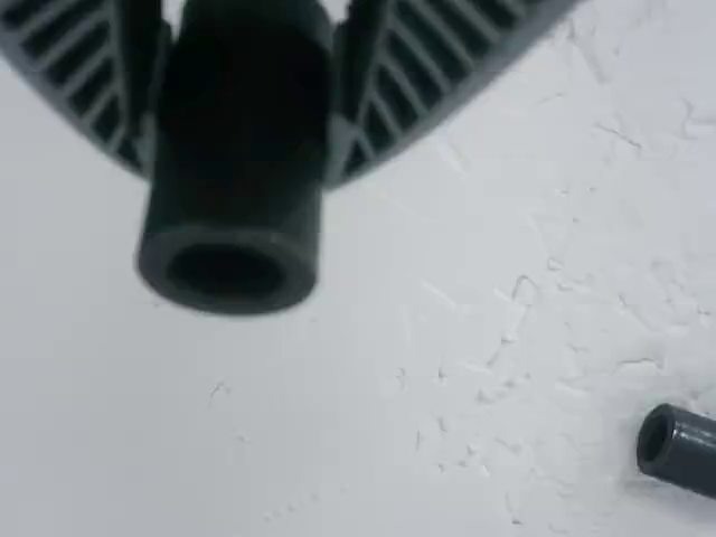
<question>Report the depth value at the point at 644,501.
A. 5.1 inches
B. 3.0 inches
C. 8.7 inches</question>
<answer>C.</answer>
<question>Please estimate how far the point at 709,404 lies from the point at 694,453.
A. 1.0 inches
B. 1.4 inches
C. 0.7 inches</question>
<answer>B.</answer>
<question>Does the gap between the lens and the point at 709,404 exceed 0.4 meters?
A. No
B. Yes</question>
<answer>A.</answer>
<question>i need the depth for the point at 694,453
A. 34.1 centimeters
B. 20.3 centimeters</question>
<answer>B.</answer>
